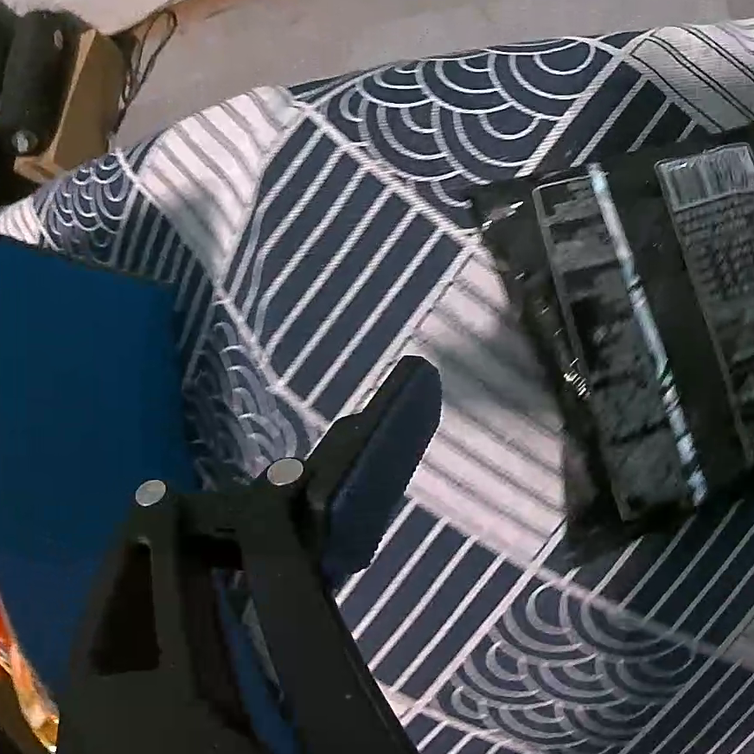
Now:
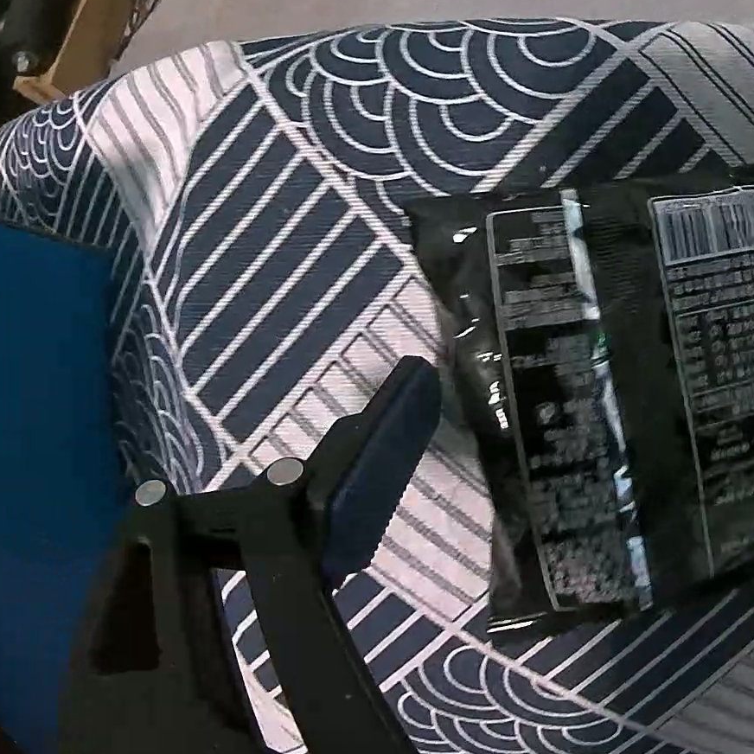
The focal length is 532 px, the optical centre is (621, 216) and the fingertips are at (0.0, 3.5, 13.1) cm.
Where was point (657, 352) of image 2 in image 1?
[678, 278]
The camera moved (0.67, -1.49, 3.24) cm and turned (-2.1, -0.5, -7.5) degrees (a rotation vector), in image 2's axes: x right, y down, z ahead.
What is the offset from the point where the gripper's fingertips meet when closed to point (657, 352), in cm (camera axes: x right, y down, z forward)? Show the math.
In image 1: (678, 278)
Lens distortion: small
Corrected for the turn = (678, 278) rotated by (2.1, 0.5, 7.5) degrees = (675, 266)
Disparity in y = 266 - 352 = -86 px
Pixels from centre = 266 - 216 = 50 px
Depth = (focal length × move down - pixels from centre × move ahead) / disparity = (532 × (-1.49) - 50 × 3.24) / (-86) = (-792.68 - 162) / (-86) = -954.68 / (-86) = 11.1 cm
Right of the camera = (x - centre x) × depth / focal length = (657 - 621) × 11.1 / 532 = 0.8 cm
Down from the camera = (y - centre y) × depth / focal length = (352 - 216) × 11.1 / 532 = 2.8 cm
From the fingertips = (right, down, depth) - fingertips = (0.8, 2.8, 11.1) - (0.0, 3.5, 13.1) = (0.8, -0.7, -2.0) cm
Would closing now pinch that exact spot? maybe
